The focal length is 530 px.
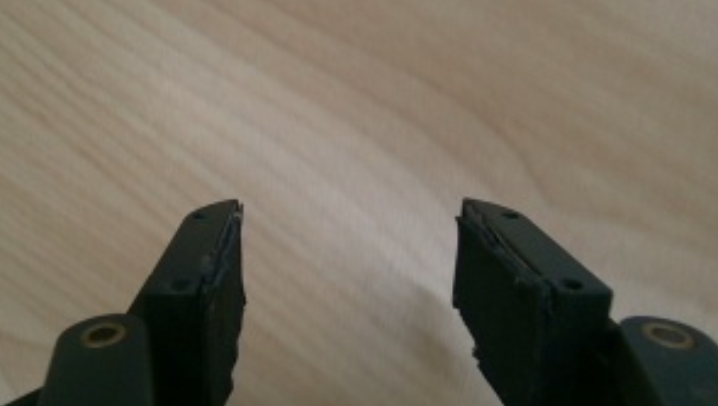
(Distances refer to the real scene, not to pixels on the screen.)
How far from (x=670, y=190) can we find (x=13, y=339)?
0.185 metres

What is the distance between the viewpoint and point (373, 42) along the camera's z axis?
6.57 inches

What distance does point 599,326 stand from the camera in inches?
2.90

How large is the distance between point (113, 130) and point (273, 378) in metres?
0.091

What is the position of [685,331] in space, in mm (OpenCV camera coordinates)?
(41, 17, 71)

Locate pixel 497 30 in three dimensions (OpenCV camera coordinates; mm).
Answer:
(42, -53, 167)

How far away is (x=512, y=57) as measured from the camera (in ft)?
0.538

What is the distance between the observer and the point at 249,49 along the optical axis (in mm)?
167

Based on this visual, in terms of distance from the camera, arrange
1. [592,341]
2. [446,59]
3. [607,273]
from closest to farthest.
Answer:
1. [592,341]
2. [607,273]
3. [446,59]

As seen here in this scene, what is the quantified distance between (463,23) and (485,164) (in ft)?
0.156

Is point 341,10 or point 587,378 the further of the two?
point 341,10

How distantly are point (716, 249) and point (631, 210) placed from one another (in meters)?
0.022

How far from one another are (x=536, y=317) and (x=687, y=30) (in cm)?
13.3

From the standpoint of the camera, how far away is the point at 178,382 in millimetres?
71

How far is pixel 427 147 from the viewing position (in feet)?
0.508

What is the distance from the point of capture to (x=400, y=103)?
6.29 inches

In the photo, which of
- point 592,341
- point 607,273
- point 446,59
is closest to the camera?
point 592,341

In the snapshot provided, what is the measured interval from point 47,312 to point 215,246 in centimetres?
9.1

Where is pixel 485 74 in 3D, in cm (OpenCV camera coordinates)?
(3.7, -3.8, 16.2)

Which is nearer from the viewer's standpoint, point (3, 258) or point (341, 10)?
point (3, 258)

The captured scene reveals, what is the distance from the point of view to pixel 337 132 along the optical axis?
15.7 cm

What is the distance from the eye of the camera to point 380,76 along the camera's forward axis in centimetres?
16.3
